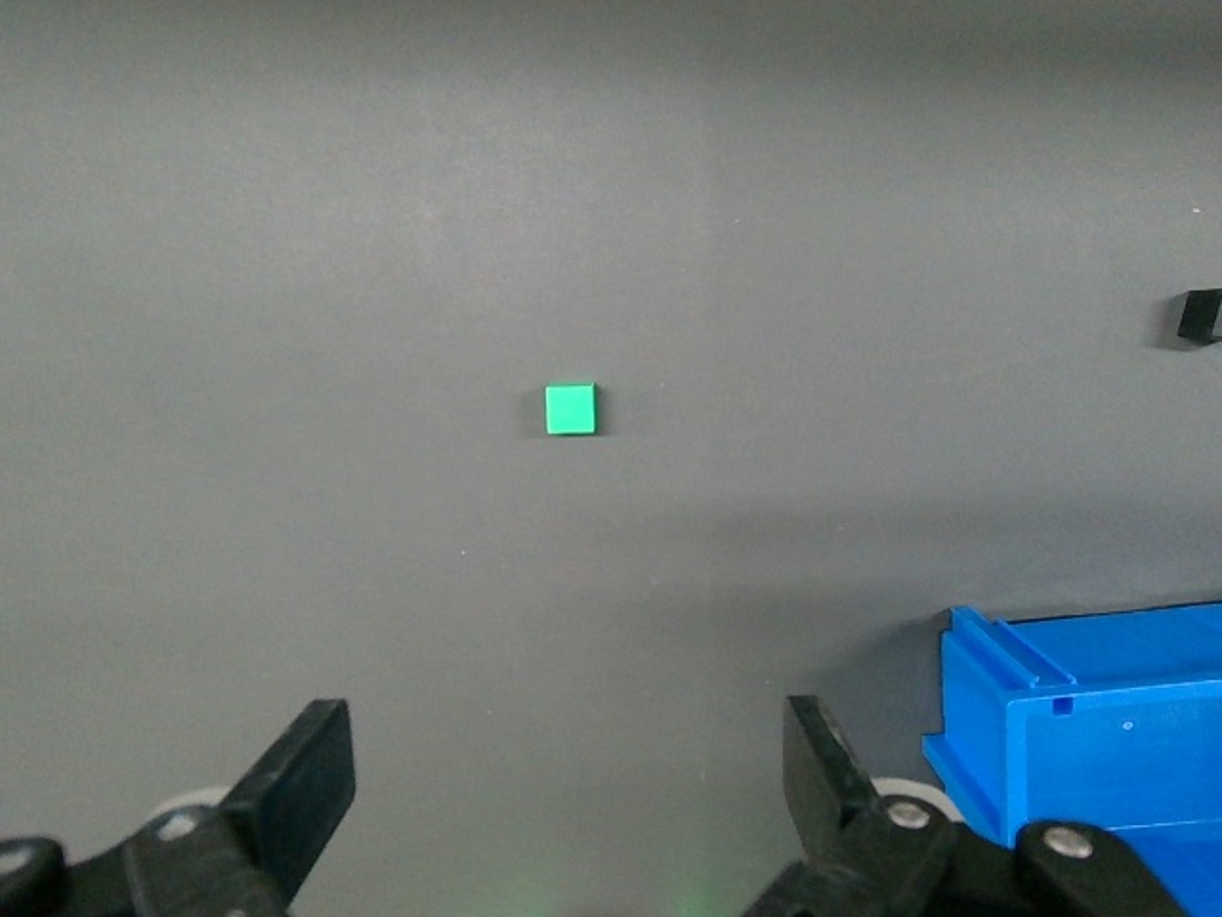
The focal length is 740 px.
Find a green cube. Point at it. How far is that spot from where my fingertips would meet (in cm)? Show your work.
Where the fingertips would meet: pixel (570, 746), depth ≈ 16.4 cm
Green cube: pixel (571, 411), depth ≈ 57.9 cm
Forward = object depth - fingertip depth = 57.9 - 16.4 = 41.5 cm
Right of the fingertips ≈ -2.5 cm
Down from the fingertips ≈ -10.5 cm
Straight-line distance = √(forward² + right² + down²) = √(41.5² + (-2.5)² + (-10.5)²) = 42.9 cm
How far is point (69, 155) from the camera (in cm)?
55.7
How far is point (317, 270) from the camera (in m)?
0.571
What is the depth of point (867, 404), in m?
0.584
